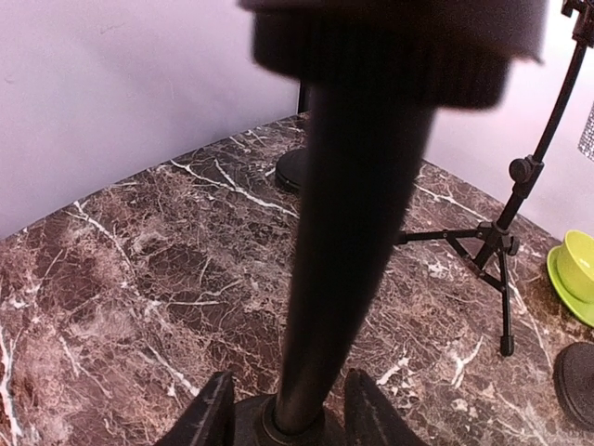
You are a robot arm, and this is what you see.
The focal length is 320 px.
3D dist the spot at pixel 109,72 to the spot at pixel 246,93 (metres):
0.275
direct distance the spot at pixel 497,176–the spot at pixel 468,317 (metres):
0.315
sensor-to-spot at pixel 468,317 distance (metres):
0.285
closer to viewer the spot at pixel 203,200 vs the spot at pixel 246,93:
spot at pixel 203,200
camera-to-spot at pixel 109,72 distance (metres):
0.367
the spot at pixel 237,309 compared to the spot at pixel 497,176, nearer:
spot at pixel 237,309
